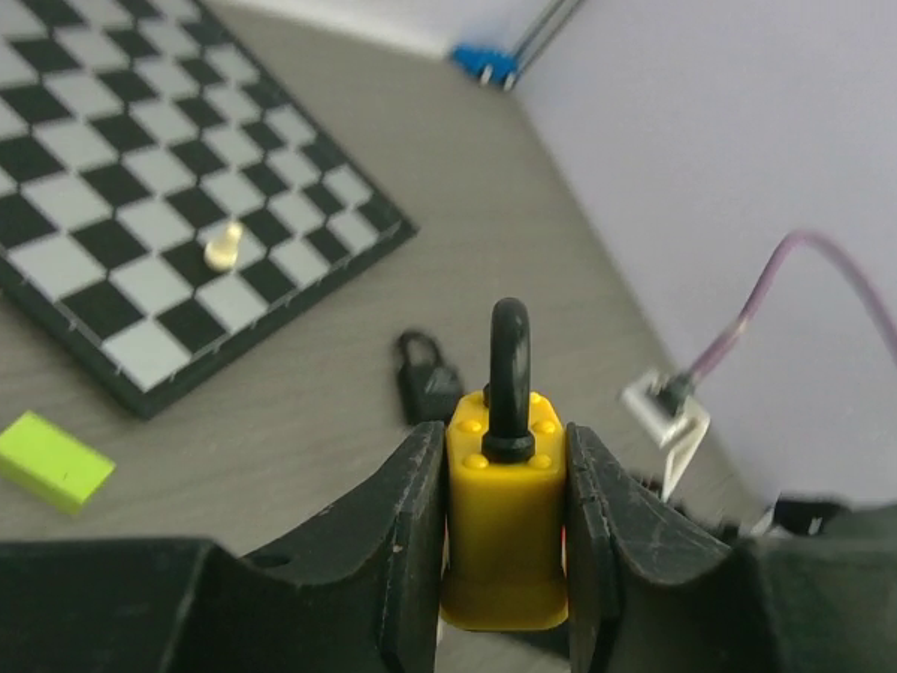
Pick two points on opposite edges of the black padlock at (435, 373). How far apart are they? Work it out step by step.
Real size ≈ 5.0 cm
Edge pixels: (396, 379), (457, 371)
Size in the image = √((457 − 396)² + (379 − 371)²) = 62 px
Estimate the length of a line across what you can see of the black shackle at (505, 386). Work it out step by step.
Real size ≈ 3.1 cm
Edge pixels: (503, 298), (507, 462)
Size in the image = √((507 − 503)² + (462 − 298)²) = 164 px
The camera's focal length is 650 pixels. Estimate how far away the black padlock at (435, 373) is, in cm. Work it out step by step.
Depth = focal length × real size ÷ size in the image = 650 × 5.0 ÷ 62 = 52.4 cm
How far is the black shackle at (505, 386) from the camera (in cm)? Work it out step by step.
Depth = focal length × real size ÷ size in the image = 650 × 3.1 ÷ 164 = 12.3 cm
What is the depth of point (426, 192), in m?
0.681
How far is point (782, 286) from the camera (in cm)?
77.0
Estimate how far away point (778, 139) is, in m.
0.753
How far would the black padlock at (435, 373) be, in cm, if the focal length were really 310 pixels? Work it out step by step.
Depth = focal length × real size ÷ size in the image = 310 × 5.0 ÷ 62 = 25.0 cm
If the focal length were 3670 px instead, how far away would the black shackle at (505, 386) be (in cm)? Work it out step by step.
Depth = focal length × real size ÷ size in the image = 3670 × 3.1 ÷ 164 = 69.4 cm
